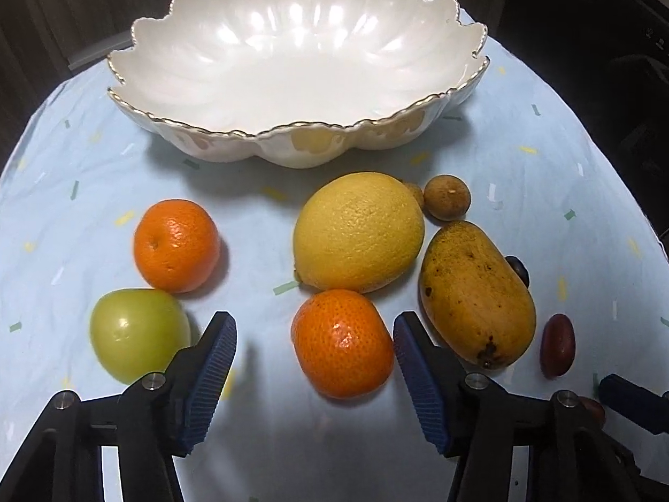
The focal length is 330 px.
Would turning the camera to the left make the green apple drift toward the edge of the frame?
=> No.
Which horizontal direction in the image must a gripper holding the large orange @ (343, 344) go to deliver it to the green apple, left or right?
=> Left.
